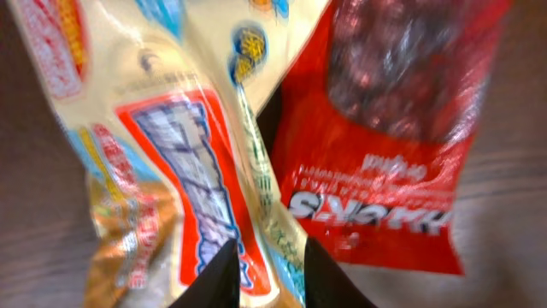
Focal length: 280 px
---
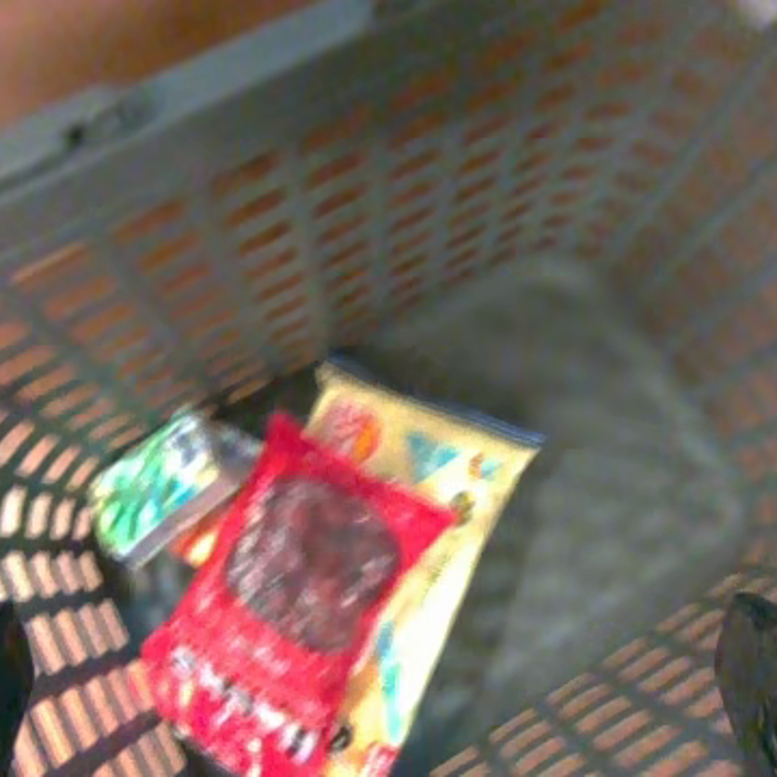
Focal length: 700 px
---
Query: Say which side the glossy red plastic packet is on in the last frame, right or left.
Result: left
